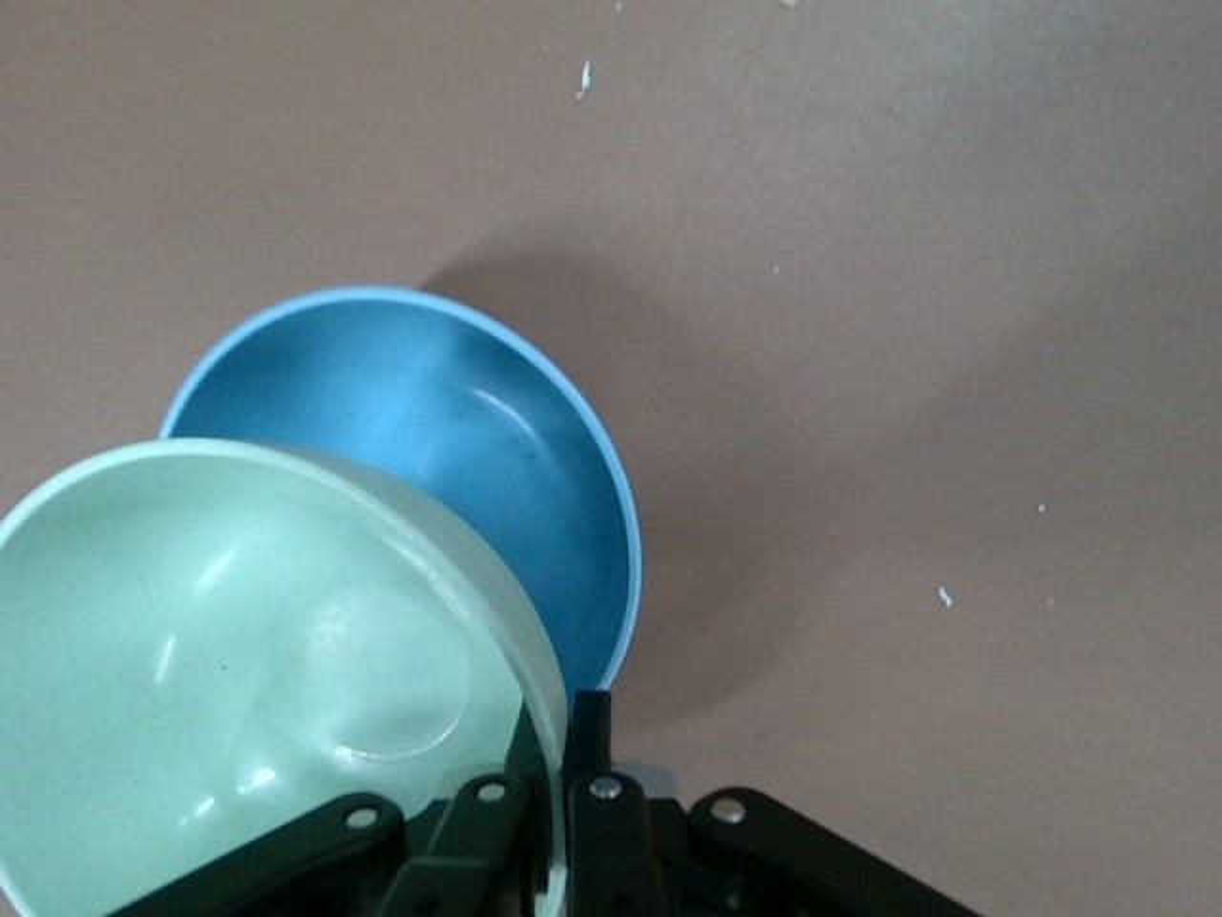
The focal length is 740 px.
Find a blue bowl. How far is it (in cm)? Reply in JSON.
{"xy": [428, 461], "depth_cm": 23.0}
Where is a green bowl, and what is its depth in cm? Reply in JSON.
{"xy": [249, 667], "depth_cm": 19.2}
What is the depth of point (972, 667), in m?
0.224
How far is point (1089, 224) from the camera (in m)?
0.197
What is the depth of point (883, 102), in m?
0.199
